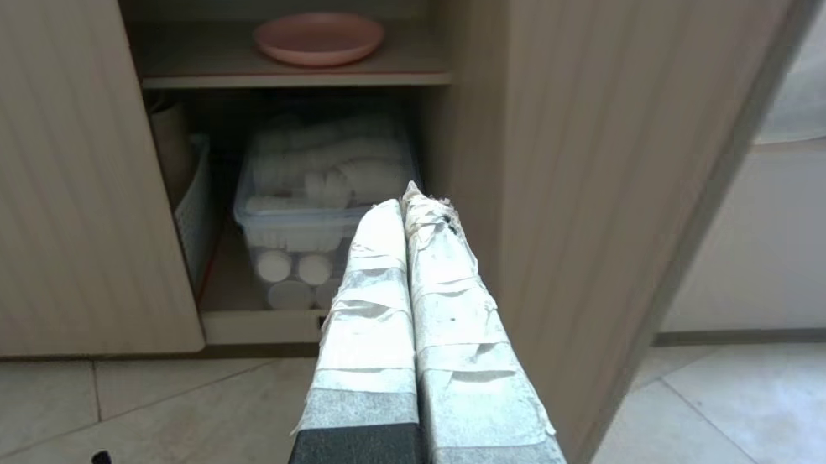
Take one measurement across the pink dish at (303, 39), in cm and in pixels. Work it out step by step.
Physical size ≈ 19.3 cm
Edges: (254, 39), (382, 39)
Size in pixels = 382 - 254 = 128 px
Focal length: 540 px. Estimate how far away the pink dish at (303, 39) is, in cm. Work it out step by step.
Distance from the camera = focal length * physical size / size in pixels = 540 * 19.3 / 128 = 81.4 cm
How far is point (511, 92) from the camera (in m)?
0.532
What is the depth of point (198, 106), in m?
1.135
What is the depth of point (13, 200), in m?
0.733
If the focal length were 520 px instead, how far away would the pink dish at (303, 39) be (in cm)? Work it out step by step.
Distance from the camera = focal length * physical size / size in pixels = 520 * 19.3 / 128 = 78.4 cm
